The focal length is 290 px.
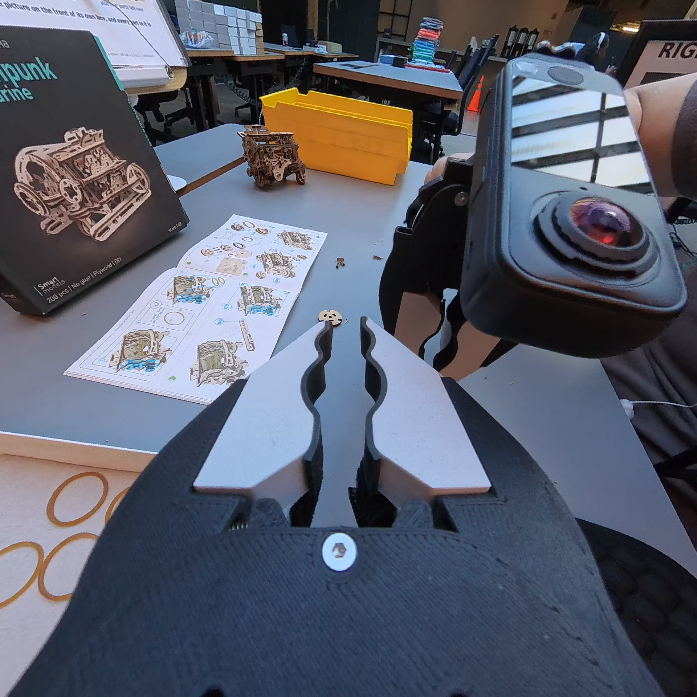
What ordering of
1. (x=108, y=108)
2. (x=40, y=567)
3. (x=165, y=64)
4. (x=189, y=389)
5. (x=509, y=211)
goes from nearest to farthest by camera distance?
(x=509, y=211) < (x=40, y=567) < (x=189, y=389) < (x=108, y=108) < (x=165, y=64)

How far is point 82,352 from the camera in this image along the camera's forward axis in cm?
23.6

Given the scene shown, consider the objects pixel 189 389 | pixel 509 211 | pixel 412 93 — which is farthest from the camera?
pixel 412 93

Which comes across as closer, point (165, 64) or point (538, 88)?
point (538, 88)

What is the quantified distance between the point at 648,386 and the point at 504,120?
35.3 cm

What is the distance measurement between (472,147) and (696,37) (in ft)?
13.944

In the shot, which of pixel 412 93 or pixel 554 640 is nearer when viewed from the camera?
pixel 554 640

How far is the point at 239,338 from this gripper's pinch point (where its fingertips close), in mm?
152

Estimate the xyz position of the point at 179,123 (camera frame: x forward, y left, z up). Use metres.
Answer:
(3.259, 1.883, 2.506)

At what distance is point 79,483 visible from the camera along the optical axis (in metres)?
0.174

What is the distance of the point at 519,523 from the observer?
5.8 centimetres

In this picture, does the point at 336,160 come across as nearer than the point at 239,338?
No

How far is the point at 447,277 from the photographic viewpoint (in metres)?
0.152

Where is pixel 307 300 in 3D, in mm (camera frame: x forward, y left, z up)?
(320, 45, 52)

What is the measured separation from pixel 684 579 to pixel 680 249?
3660mm

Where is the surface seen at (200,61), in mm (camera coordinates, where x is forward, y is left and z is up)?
(2218, 1119, 2180)

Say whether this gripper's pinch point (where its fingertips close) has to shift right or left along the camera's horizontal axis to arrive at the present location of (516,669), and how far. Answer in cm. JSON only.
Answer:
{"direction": "right", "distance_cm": 2.3}

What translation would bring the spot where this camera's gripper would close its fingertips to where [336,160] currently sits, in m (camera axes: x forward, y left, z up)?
(0.441, 0.023, 0.367)

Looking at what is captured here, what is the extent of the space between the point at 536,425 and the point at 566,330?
21.7cm

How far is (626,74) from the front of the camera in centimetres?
61.4

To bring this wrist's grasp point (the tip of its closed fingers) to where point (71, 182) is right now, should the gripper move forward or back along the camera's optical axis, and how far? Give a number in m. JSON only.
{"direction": "forward", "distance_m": 0.101}

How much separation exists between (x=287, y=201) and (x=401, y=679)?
0.546 metres

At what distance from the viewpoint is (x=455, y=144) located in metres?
4.064

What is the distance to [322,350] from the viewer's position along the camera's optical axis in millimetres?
123

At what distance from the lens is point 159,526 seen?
0.058 m

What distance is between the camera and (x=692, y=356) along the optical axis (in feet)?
0.891

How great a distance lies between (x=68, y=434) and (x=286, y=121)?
61.2 centimetres
